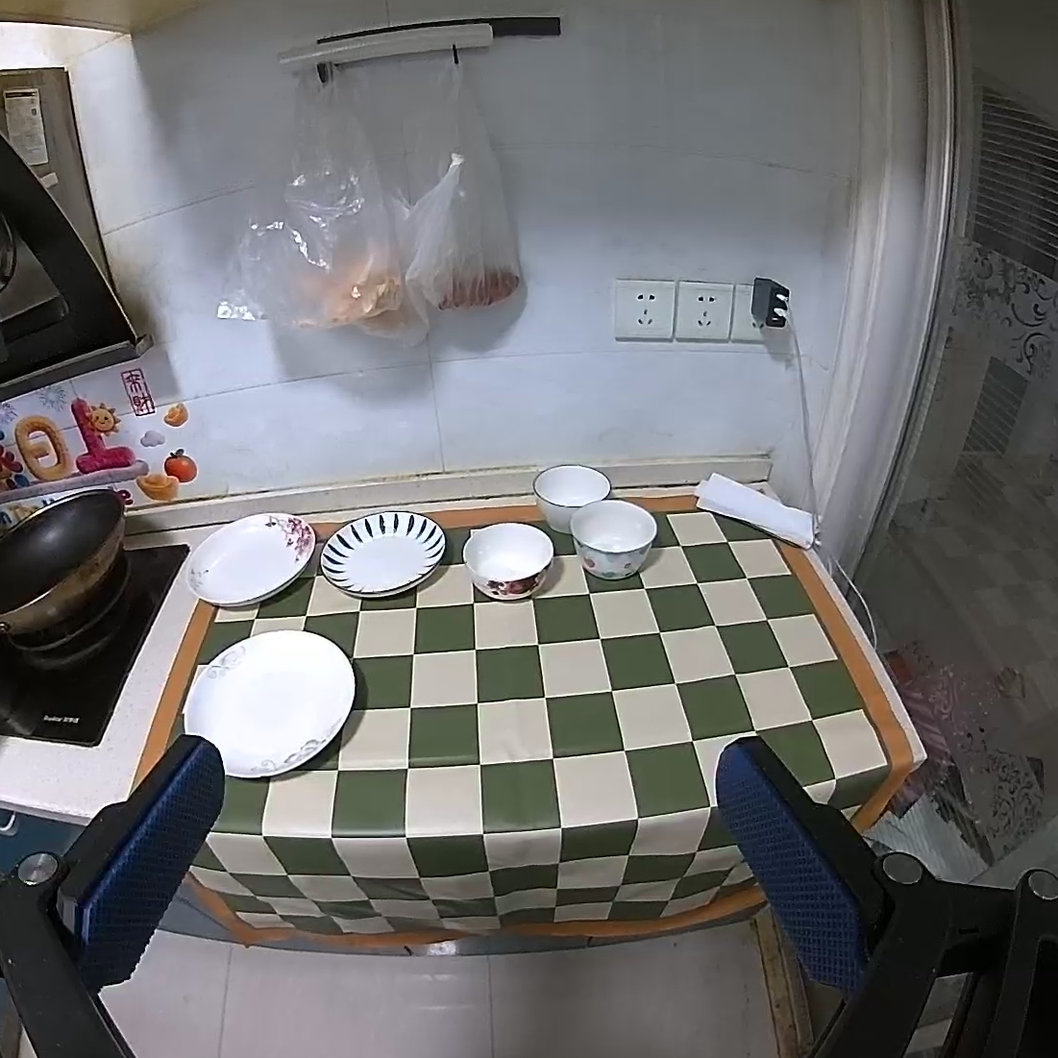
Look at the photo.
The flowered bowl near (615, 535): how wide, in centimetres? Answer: 10.6 cm
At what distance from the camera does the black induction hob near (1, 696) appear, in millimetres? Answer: 682 mm
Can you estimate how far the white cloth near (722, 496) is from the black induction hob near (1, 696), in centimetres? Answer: 115.6 cm
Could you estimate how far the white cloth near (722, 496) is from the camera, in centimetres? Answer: 85.8 cm
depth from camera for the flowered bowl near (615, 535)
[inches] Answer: 30.8 in
